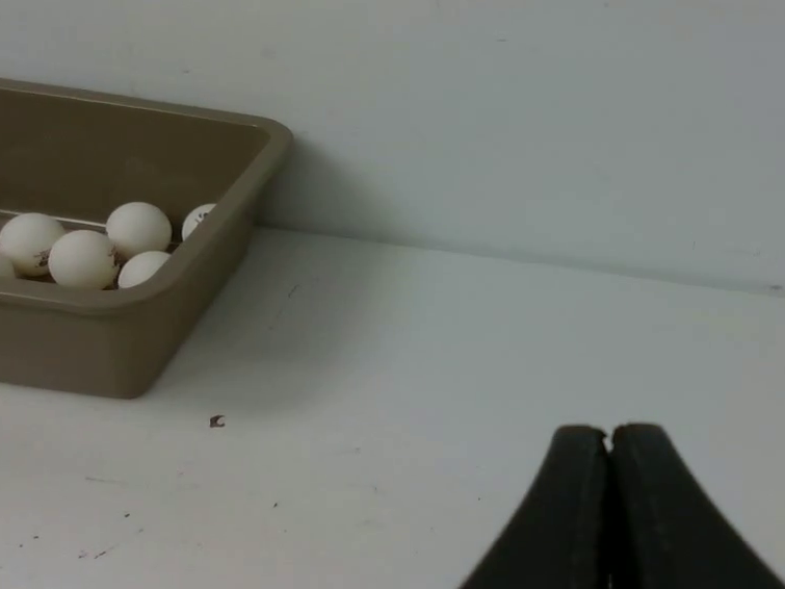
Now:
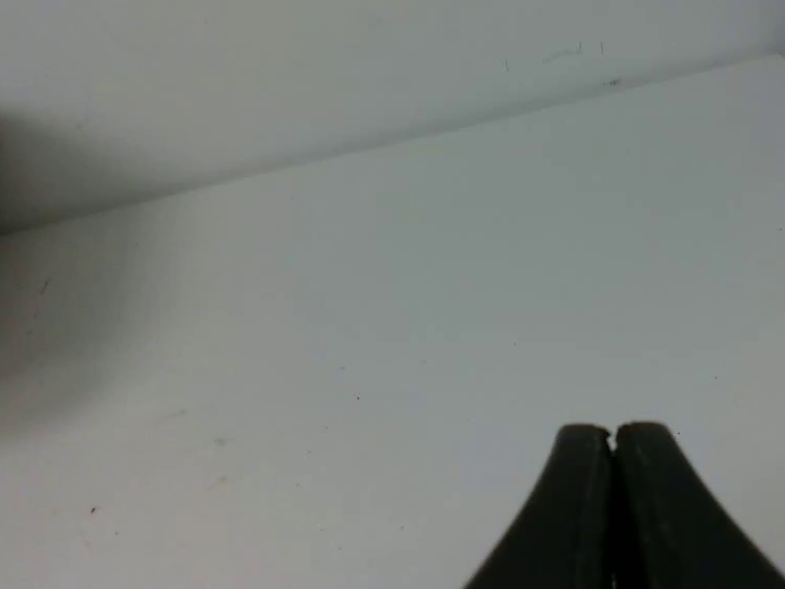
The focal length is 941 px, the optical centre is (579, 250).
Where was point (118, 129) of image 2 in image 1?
[388, 187]
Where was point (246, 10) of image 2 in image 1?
[515, 139]
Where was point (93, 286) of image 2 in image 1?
[326, 306]
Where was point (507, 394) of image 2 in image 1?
hidden
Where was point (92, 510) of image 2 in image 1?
[275, 503]
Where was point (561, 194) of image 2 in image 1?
[694, 380]
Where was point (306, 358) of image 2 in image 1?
[453, 444]
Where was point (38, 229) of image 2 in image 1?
[303, 234]
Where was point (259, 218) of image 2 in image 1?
[461, 296]
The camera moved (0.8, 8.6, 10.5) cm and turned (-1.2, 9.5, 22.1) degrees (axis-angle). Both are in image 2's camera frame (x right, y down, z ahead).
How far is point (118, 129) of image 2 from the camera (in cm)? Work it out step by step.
In image 1: (388, 187)
Lens distortion: small
Without the rotation = (388, 187) rotated by (1.2, -9.5, -22.1) degrees = (208, 275)
Shift in y = 275 - 129 = 146 px
Pixels from centre = 275 - 250 = 25 px
Depth = (focal length * move down - pixels from centre * move ahead) / shift = (941 * 8.6 - 25 * 10.5) / 146 = (8092.6 - 262.5) / 146 = 7830.1 / 146 = 53.6 cm
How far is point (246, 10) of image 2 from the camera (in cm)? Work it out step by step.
In image 1: (515, 139)
Lens distortion: small
Without the rotation = (515, 139) rotated by (1.2, -9.5, -22.1) degrees = (316, 180)
Shift in y = 180 - 10 = 170 px
Pixels from centre = 180 - 250 = -70 px
Depth = (focal length * move down - pixels from centre * move ahead) / shift = (941 * 8.6 - (-70) * 10.5) / 170 = (8092.6 - (-735)) / 170 = 8827.6 / 170 = 51.9 cm
